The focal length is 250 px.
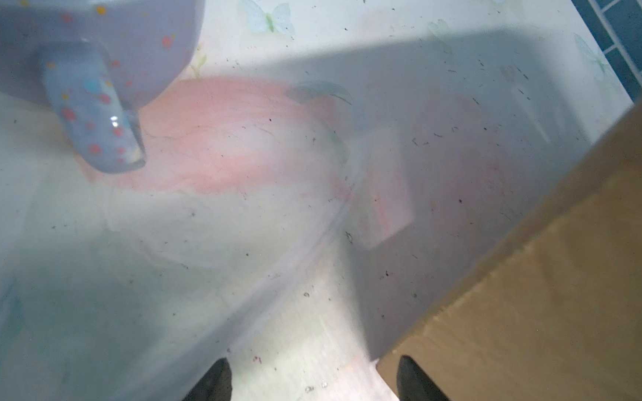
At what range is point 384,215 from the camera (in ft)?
0.622

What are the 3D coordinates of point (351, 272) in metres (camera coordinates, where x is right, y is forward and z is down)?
(0.020, 0.165, 0.046)

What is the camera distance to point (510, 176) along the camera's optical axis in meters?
0.266

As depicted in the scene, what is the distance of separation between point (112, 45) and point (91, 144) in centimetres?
3.4

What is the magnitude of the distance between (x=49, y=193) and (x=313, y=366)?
160 mm

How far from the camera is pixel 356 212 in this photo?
0.594 feet

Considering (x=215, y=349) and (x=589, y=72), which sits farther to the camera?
(x=589, y=72)

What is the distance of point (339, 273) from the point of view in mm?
161

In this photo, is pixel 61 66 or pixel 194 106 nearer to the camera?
pixel 61 66

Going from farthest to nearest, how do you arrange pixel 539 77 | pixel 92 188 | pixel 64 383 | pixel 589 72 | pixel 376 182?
pixel 589 72 → pixel 539 77 → pixel 376 182 → pixel 92 188 → pixel 64 383

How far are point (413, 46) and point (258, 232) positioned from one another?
23.9 cm

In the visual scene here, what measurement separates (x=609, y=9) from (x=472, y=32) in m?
0.415

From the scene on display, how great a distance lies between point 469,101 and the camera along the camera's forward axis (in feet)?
0.908

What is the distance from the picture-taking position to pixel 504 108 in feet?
0.979

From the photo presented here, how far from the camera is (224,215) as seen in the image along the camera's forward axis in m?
0.146

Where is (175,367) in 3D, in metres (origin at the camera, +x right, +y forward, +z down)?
(-0.072, 0.114, 0.077)

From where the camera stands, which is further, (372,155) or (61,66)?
(372,155)

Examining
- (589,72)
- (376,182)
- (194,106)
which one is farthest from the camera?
(589,72)

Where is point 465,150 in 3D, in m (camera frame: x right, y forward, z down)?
(0.139, 0.251, -0.044)

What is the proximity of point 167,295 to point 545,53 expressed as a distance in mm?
526

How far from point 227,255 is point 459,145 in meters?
0.229

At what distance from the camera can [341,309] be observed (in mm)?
154

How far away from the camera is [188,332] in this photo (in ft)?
0.395
